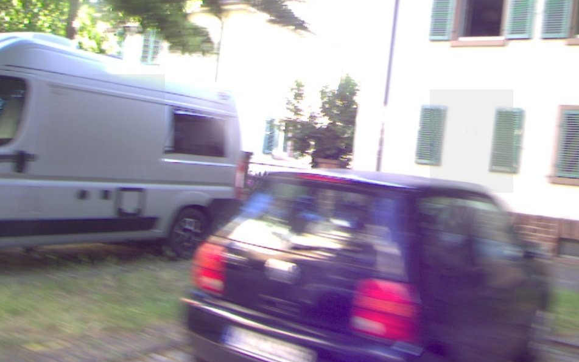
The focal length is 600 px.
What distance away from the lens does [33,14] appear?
15.4 m

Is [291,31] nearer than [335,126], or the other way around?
[291,31]

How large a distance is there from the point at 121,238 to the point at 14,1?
1011 cm

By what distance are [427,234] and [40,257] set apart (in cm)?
557

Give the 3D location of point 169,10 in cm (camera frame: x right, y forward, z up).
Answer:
(-103, 543, 144)

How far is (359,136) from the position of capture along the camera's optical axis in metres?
14.9

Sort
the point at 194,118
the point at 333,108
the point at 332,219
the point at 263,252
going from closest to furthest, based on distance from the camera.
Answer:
the point at 263,252 < the point at 332,219 < the point at 194,118 < the point at 333,108

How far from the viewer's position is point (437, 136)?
1359 cm

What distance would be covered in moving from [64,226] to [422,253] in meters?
4.90

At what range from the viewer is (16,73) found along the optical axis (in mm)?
6354

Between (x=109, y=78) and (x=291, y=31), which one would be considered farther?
(x=109, y=78)

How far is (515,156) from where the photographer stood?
40.7 ft

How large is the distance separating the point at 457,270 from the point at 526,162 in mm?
9834

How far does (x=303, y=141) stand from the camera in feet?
54.3

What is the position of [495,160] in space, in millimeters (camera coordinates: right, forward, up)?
(4511, 12702, 435)

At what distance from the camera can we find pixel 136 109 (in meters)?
7.49

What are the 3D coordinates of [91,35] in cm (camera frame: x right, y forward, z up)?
(-484, 1550, 346)

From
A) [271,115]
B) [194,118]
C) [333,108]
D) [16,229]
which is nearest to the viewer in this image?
[16,229]

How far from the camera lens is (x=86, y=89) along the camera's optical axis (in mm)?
6970

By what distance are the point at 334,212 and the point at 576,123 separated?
9.39 meters

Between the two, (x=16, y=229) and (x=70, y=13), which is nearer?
(x=16, y=229)

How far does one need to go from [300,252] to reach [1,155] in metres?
4.19

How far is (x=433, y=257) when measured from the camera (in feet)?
11.0
